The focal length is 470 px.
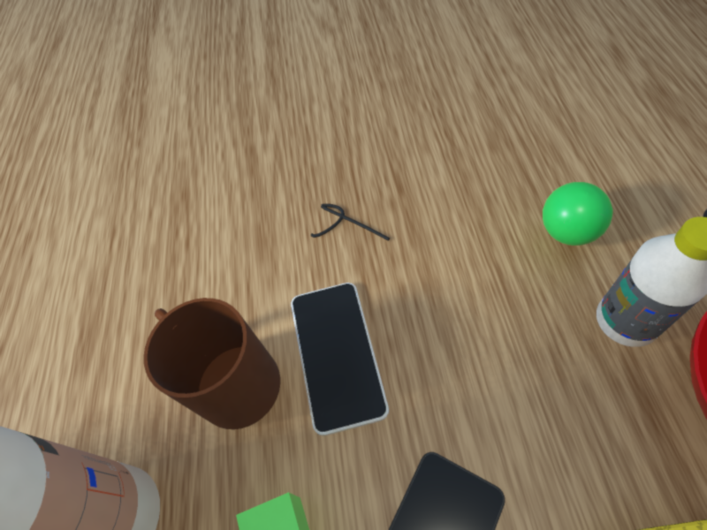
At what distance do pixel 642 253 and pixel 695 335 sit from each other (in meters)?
0.086

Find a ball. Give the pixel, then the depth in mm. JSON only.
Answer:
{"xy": [577, 213], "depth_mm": 466}

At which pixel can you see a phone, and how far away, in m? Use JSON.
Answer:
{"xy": [338, 360], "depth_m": 0.469}

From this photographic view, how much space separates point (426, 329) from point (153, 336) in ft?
0.847

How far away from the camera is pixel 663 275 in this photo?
36.5 centimetres

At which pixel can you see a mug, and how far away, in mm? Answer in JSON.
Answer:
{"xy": [206, 357], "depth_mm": 477}

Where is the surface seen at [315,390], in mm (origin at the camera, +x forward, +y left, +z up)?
(456, 37, -122)

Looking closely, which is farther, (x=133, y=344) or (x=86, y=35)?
(x=86, y=35)

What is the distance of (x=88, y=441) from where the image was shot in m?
0.465

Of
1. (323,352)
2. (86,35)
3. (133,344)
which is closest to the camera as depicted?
(323,352)

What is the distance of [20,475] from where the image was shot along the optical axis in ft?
0.910

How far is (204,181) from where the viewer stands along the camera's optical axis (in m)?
0.629

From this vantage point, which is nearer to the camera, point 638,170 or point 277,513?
point 277,513

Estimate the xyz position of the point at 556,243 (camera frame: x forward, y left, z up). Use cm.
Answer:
(51.9, -22.3, 2.4)

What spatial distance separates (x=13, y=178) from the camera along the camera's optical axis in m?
0.675

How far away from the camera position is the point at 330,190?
596 mm

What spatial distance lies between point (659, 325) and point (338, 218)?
344 mm

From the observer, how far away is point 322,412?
1.460 feet

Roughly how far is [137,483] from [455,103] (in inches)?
22.76

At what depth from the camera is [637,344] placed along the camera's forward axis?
44.5 cm
